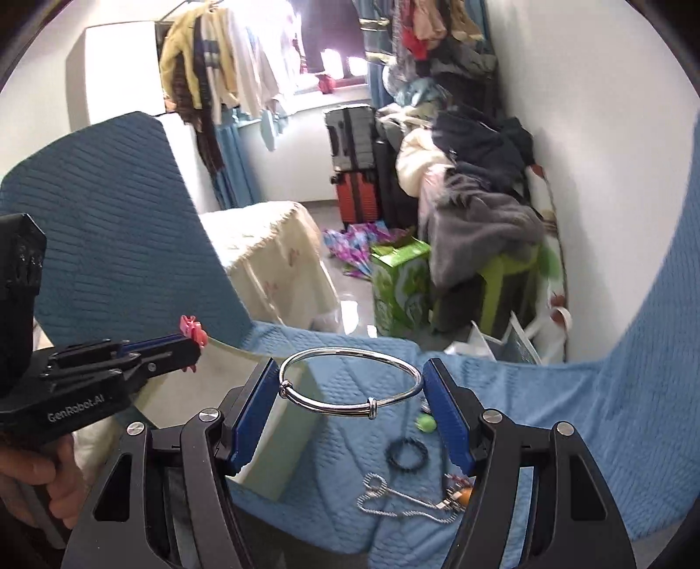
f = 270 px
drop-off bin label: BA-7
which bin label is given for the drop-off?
the drop-off bin label is BA-7.
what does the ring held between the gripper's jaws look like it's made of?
it looks like it's made of shiny silver-coloured metal.
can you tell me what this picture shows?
a gripper holds up a shiny bangle over a blue quilted cover with an open box and small trinkets on it, in a cluttered room with hanging clothes, suitcases and a big pile of fabric.
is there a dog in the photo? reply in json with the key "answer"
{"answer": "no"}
Compute the depth of the green bead at (x=425, y=423) in camera coordinates. Report lengths in mm. Roughly is fine.
324
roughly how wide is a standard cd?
a standard cd is about 12 centimetres across.
